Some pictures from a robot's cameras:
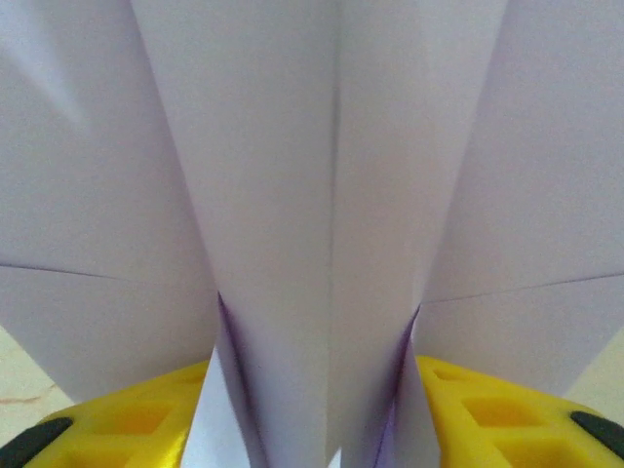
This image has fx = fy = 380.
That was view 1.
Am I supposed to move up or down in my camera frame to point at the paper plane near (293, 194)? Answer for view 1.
up
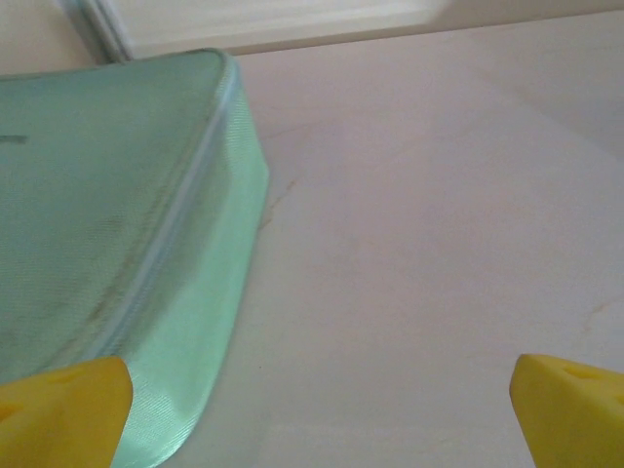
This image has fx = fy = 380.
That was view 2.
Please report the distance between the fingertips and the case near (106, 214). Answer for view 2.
10.5 centimeters
